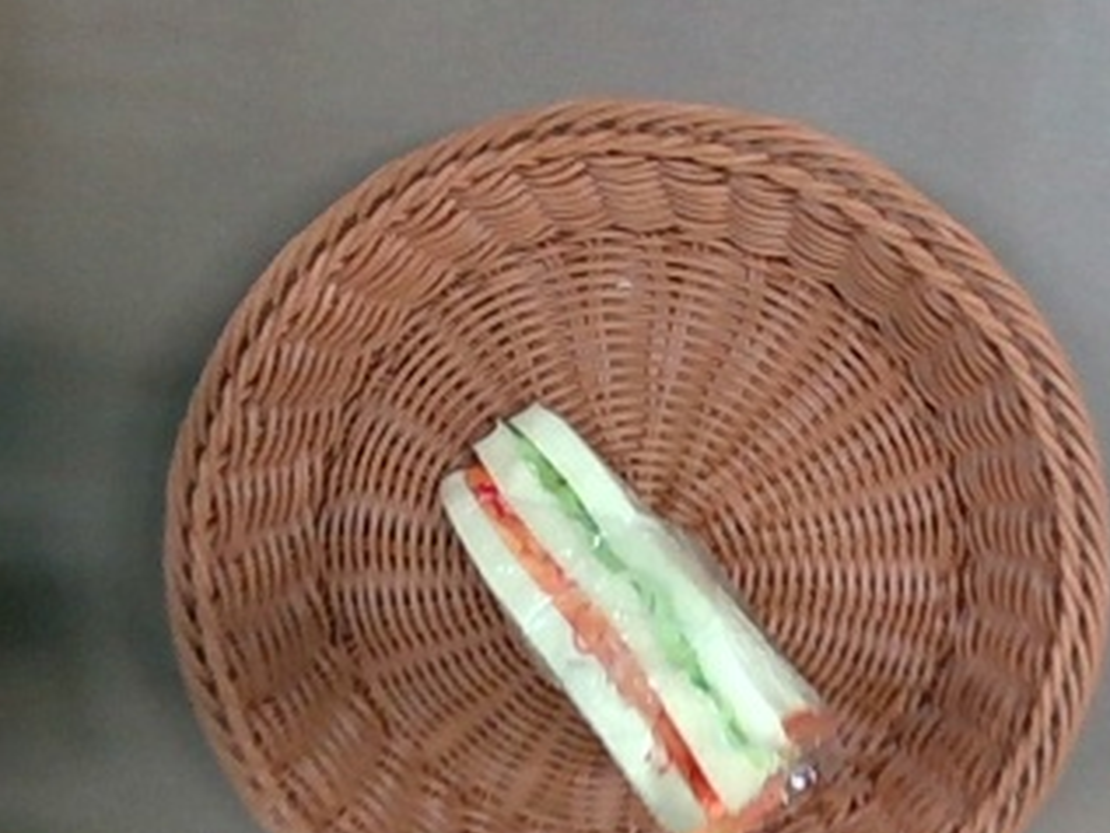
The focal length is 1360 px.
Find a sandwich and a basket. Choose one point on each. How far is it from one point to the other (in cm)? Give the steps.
Sandwich: pixel (716, 733), depth ≈ 36.5 cm
Basket: pixel (800, 358), depth ≈ 43.9 cm
Offset across the image ≈ 11.6 cm
Depth offset = 43.9 - 36.5 = 7.4 cm
Total distance = √(offset across the image² + depth offset²) = √(11.6² + 7.4²) = 13.8 cm
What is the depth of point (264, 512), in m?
0.44
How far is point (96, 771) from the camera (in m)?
0.50
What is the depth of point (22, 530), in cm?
47.7
